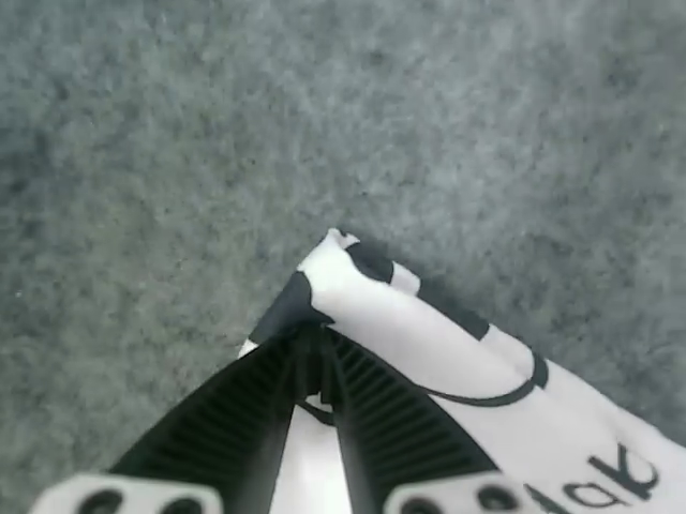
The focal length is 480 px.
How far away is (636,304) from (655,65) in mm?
61

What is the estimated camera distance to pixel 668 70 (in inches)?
4.63

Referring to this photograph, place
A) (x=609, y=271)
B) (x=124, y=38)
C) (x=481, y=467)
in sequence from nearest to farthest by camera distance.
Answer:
(x=481, y=467), (x=124, y=38), (x=609, y=271)

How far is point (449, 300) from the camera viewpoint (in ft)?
0.41

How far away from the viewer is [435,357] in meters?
0.12

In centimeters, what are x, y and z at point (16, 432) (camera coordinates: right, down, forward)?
(-8.7, 4.5, 12.5)

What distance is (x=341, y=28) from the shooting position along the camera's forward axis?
111mm

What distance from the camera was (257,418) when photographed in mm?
95

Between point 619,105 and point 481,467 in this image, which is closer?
point 481,467

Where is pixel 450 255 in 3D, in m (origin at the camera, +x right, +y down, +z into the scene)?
(0.025, -0.001, 0.124)

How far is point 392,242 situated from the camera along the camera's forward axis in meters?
0.12

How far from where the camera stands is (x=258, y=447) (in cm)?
9.0

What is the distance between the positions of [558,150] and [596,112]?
12 millimetres

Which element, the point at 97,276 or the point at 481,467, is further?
the point at 97,276

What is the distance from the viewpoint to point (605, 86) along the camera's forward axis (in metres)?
0.12

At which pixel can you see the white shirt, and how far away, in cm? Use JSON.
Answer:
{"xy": [429, 344], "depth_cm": 11.9}

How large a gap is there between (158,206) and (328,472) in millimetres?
78

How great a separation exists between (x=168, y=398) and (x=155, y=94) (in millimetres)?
75
